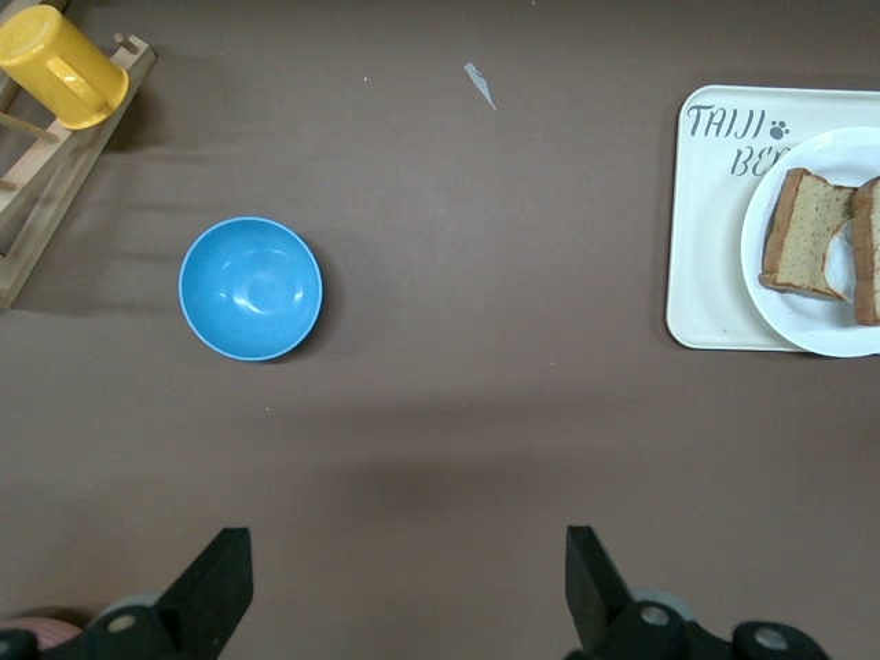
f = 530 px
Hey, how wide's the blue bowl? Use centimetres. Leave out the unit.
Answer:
13.1
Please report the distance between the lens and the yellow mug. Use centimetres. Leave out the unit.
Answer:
41.8
